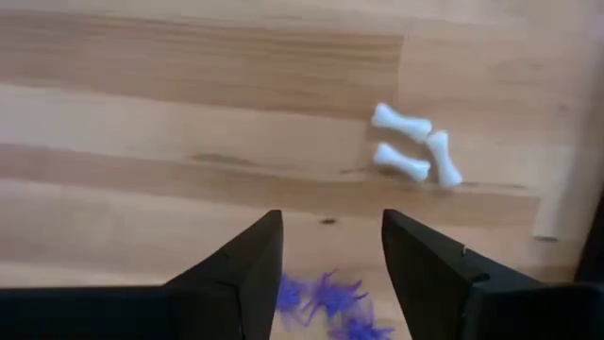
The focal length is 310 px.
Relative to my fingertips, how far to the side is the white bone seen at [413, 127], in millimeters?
right 37
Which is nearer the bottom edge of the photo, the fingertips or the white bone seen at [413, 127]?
the fingertips
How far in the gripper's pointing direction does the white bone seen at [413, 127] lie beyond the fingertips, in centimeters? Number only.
3.8
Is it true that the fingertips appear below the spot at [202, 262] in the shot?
no
